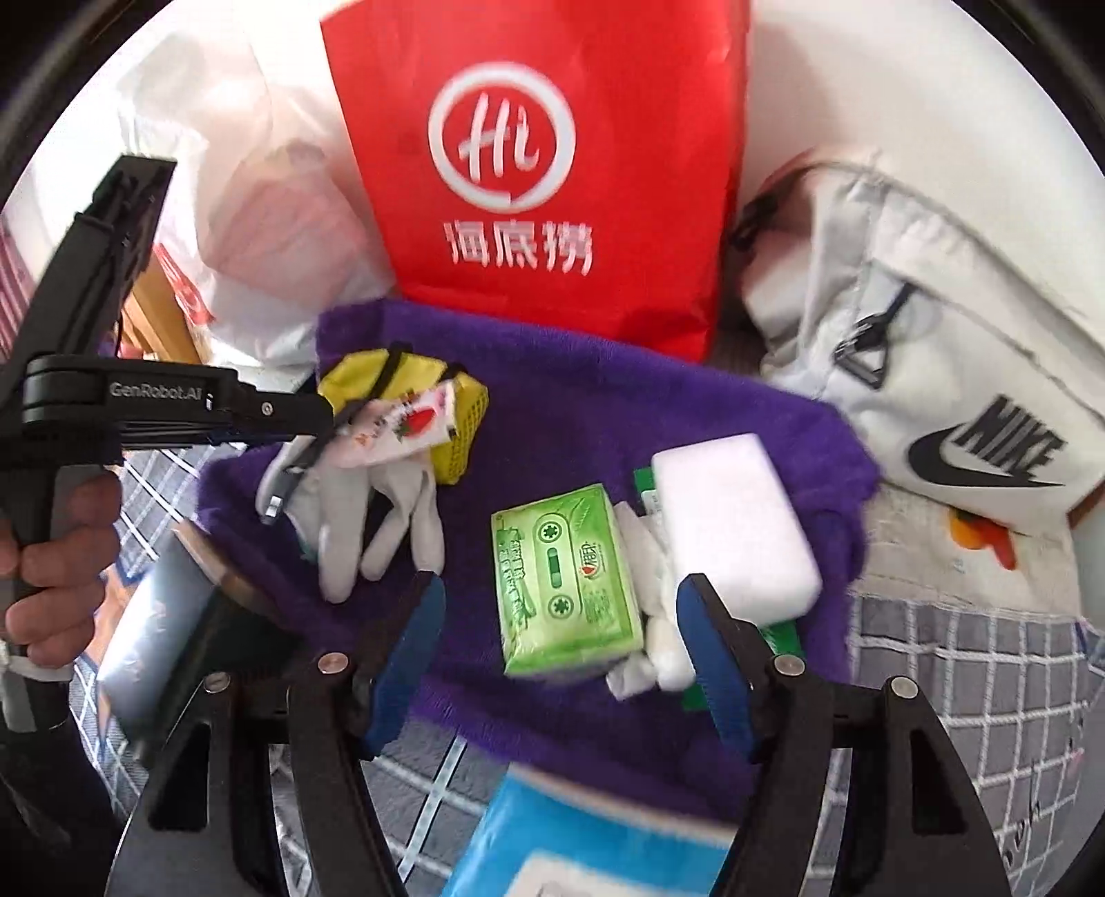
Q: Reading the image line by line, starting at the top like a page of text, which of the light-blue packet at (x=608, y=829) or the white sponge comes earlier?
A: The white sponge
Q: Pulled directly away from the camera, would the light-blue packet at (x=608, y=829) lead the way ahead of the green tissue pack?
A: No
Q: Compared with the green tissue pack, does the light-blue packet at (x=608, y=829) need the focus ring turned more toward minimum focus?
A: Yes
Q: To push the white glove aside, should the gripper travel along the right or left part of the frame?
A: Left
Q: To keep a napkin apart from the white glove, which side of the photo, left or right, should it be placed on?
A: Right
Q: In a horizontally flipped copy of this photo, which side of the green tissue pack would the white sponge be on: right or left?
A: Left
